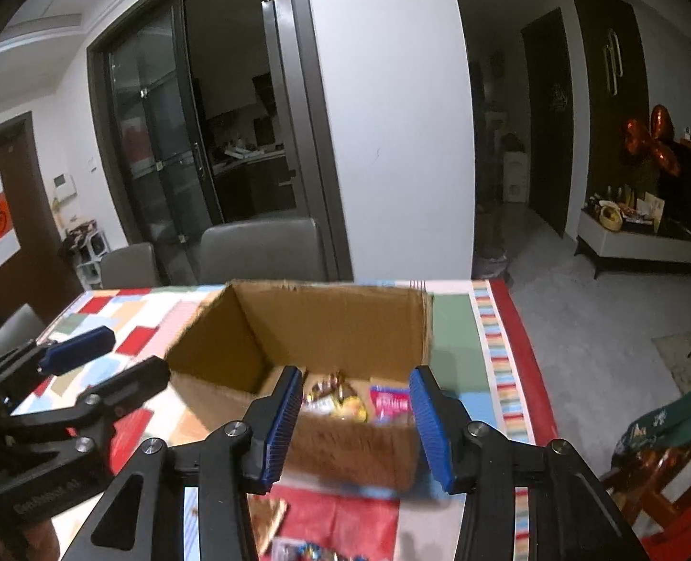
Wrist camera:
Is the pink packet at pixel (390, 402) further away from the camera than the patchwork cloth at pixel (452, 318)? no
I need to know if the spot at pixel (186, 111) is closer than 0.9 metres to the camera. no
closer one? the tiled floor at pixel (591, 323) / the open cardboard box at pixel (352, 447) the open cardboard box
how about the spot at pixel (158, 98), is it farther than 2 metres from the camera no
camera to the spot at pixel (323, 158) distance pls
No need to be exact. 1.2 metres
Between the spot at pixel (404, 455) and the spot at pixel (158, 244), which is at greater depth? the spot at pixel (158, 244)
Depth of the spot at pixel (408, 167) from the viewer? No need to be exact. 1.2 metres
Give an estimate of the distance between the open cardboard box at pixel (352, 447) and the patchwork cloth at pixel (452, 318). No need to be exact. 0.3 metres
